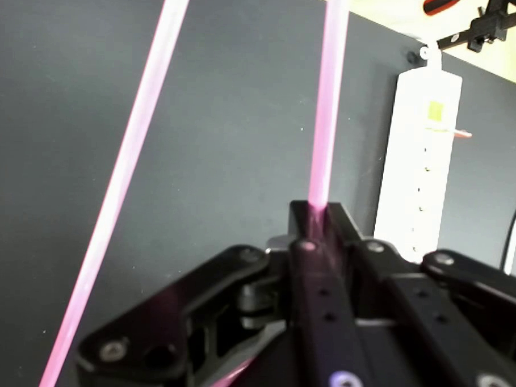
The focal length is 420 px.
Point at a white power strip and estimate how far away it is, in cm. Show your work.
Pixel: (429, 87)
Opposite edges: (385, 158), (448, 168)
Size in pixels = √((448 − 385)² + (168 − 158)²) = 64 px
Physical size ≈ 6.4 cm
Depth = focal length × physical size ÷ size in pixels = 420 × 6.4 ÷ 64 = 42.0 cm
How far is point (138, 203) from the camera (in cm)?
34.9
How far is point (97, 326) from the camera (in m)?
0.341
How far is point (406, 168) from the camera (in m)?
0.433
